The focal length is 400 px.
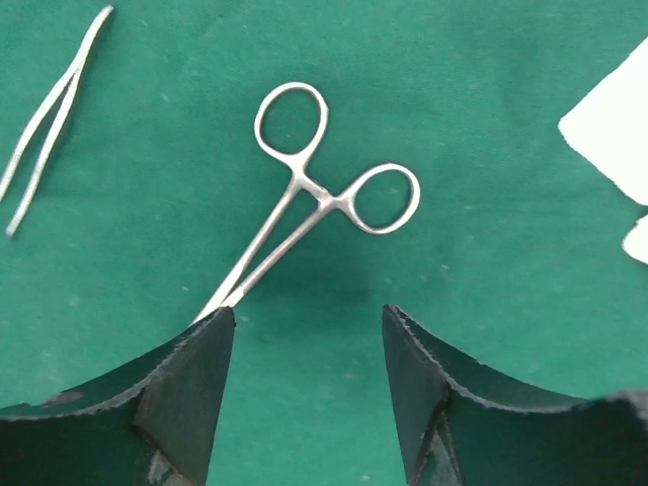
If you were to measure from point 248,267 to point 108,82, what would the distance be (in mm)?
84

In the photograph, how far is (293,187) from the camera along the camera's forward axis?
0.492ft

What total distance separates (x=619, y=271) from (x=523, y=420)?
15.0cm

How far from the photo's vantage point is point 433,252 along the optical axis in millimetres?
158

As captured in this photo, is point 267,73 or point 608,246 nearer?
point 267,73

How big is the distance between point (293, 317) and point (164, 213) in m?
0.07

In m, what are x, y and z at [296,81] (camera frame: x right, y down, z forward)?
(-0.012, -0.057, 0.137)

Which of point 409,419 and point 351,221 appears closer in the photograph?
point 409,419

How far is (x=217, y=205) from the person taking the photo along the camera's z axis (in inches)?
6.02

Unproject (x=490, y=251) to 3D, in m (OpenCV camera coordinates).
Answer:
(0.064, 0.002, 0.158)

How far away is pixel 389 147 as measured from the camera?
144 mm

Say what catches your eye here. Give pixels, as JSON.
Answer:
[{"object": "ring-handled steel clamp", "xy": [325, 203]}]

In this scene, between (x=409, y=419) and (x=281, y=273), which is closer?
(x=409, y=419)

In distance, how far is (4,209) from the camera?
0.15 metres

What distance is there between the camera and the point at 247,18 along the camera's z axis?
0.427 feet

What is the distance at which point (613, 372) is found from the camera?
177 millimetres

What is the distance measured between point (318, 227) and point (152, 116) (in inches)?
2.86

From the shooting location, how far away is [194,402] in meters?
0.10
